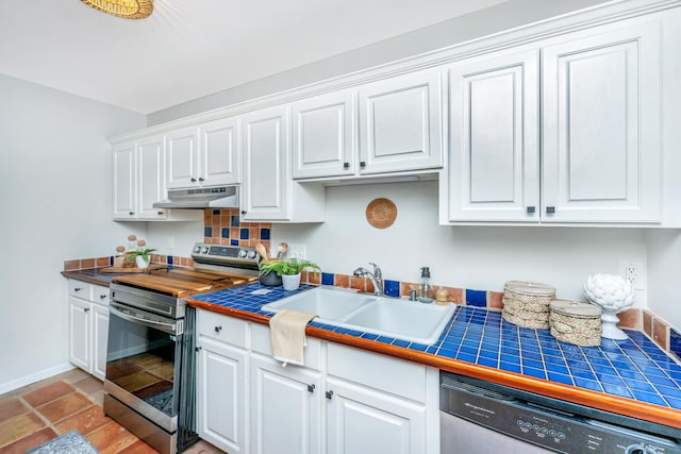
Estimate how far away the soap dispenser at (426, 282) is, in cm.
173.3
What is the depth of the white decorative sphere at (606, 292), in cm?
121.2
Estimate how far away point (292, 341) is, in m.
1.394
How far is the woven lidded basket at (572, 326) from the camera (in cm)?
117.6
